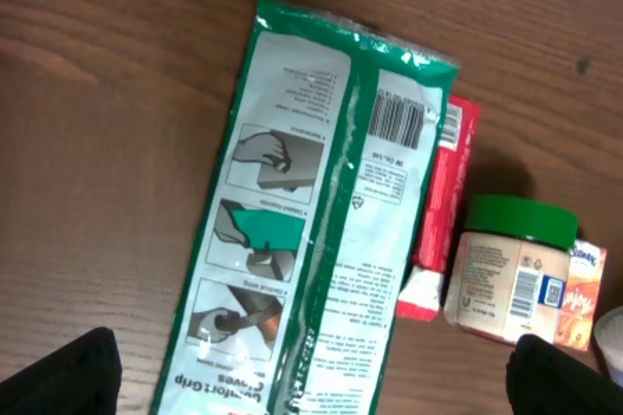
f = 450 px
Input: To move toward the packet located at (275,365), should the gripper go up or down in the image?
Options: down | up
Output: down
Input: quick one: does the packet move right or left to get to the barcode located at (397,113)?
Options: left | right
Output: right
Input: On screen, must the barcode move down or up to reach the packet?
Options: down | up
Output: down
